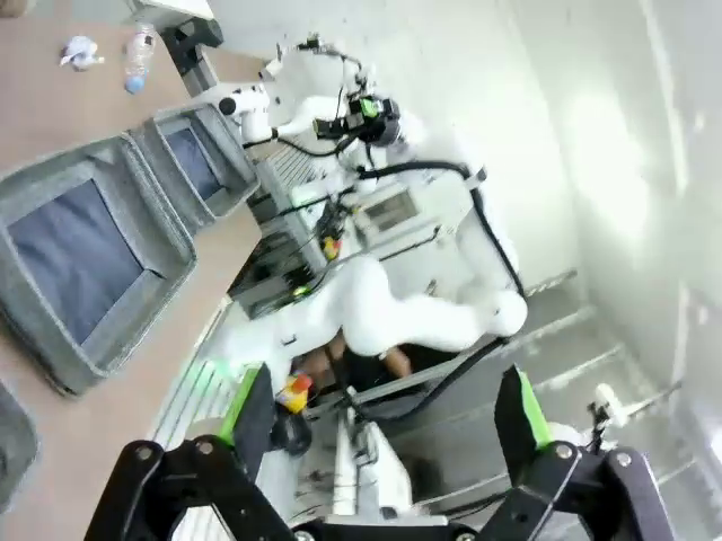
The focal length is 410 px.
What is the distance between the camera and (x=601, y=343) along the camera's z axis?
3.17 metres

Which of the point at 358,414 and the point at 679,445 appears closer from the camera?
the point at 358,414

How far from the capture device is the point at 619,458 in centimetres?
8.6

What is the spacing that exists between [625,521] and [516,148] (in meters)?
3.67

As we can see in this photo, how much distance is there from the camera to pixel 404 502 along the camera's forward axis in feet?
4.30

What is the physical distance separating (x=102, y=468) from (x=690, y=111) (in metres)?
2.39

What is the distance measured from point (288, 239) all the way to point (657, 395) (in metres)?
2.81

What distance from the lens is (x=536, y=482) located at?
0.08 meters

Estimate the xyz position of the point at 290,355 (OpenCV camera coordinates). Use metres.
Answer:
(-0.173, 0.181, 0.902)

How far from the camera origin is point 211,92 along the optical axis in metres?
1.55

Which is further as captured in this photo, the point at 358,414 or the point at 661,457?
the point at 661,457

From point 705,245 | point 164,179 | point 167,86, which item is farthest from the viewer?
point 705,245

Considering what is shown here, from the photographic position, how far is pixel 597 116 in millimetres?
2359

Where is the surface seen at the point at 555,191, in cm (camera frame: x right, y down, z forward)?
(173.4, -77.9, 345.2)

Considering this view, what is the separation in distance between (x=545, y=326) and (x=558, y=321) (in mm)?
143

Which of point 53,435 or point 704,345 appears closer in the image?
point 53,435

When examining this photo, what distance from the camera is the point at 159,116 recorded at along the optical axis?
58.3 cm

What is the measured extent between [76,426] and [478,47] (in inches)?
140.27

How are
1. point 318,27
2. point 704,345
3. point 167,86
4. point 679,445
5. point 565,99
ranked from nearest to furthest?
point 167,86
point 704,345
point 679,445
point 565,99
point 318,27

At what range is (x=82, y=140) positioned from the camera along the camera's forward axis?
1.537ft

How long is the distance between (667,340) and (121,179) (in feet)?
10.39

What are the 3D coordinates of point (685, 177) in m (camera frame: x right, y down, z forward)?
(1.715, -0.529, 1.687)

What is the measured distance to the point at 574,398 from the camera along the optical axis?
286.3 centimetres
